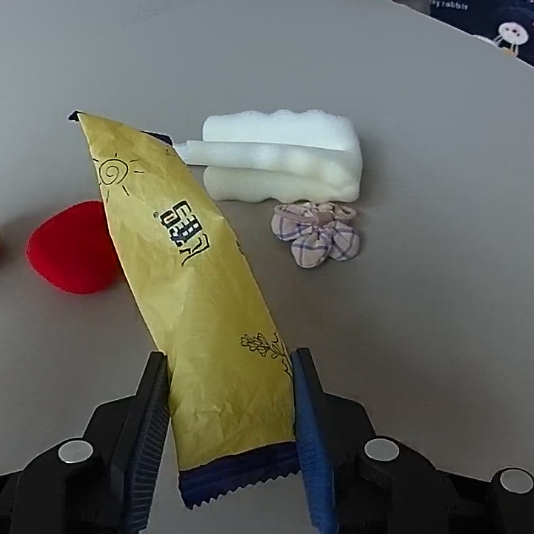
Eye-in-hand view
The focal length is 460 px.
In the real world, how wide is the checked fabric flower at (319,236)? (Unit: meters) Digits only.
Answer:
0.036
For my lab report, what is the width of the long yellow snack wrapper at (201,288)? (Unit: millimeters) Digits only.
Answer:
34
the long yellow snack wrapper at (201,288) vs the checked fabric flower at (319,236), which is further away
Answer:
checked fabric flower
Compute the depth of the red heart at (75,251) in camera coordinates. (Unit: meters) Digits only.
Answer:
0.191
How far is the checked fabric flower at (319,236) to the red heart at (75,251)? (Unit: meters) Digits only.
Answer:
0.107
